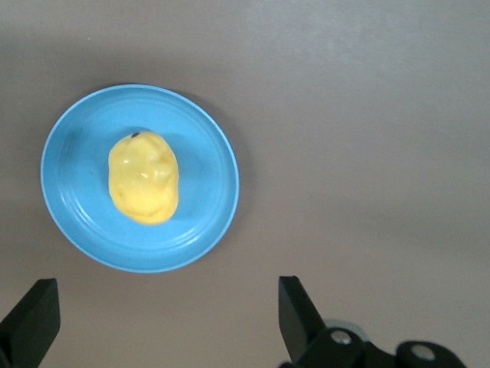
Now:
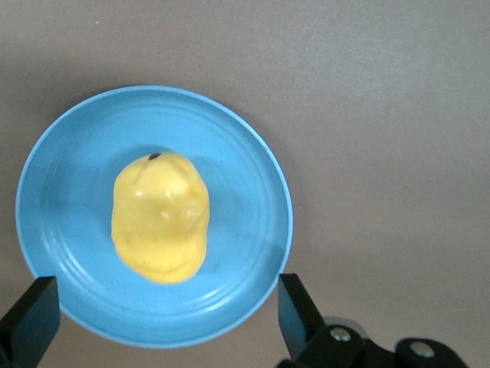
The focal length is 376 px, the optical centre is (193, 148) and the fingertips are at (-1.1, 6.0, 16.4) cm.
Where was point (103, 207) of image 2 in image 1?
[103, 172]
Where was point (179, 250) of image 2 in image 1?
[156, 199]
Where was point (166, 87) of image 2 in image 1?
[141, 85]
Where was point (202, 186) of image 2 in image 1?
[170, 154]
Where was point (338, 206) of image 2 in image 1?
[276, 166]
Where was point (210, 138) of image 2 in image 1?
[177, 119]
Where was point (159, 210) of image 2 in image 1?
[140, 172]
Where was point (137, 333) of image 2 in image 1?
[134, 262]
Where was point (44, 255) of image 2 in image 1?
[63, 208]
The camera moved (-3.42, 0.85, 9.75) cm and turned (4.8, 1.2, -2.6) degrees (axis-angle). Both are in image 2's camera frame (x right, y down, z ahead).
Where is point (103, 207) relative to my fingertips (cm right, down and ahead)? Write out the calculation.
Match in image 1: (103, 172)
Lens distortion: small
Corrected for the turn = (103, 172) rotated by (-4.8, -1.2, 2.6) degrees = (92, 200)
Disparity in x = 92 - 103 = -11 px
Pixels from centre = 92 - 193 = -101 px
Depth = (focal length * move right - pixels from centre * move ahead) / disparity = (376 * (-3.42) - (-101) * 9.75) / (-11) = (-1285.92 - (-984.75)) / (-11) = -301.17 / (-11) = 27.4 cm
Right of the camera = (x - centre x) * depth / focal length = (103 - 193) * 27.4 / 376 = -6.6 cm
Down from the camera = (y - centre y) * depth / focal length = (207 - 148) * 27.4 / 376 = 4.3 cm
From the fingertips = (right, down, depth) - fingertips = (-6.6, 4.3, 27.4) - (-1.1, 6.0, 16.4) = (-5.5, -1.7, 11.0) cm
Would closing now pinch that exact spot? no
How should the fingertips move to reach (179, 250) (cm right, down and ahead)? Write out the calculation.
Match in image 1: (156, 199)
Lens distortion: small
Corrected for the turn = (156, 199) rotated by (-4.8, -1.2, 2.6) degrees = (144, 230)
Disparity in x = 144 - 179 = -35 px
Pixels from centre = 144 - 193 = -49 px
Depth = (focal length * move right - pixels from centre * move ahead) / disparity = (376 * (-3.42) - (-49) * 9.75) / (-35) = (-1285.92 - (-477.75)) / (-35) = -808.17 / (-35) = 23.1 cm
Right of the camera = (x - centre x) * depth / focal length = (179 - 193) * 23.1 / 376 = -0.9 cm
Down from the camera = (y - centre y) * depth / focal length = (250 - 148) * 23.1 / 376 = 6.3 cm
From the fingertips = (right, down, depth) - fingertips = (-0.9, 6.3, 23.1) - (-1.1, 6.0, 16.4) = (0.2, 0.3, 6.7) cm
Would closing now pinch that exact spot? no
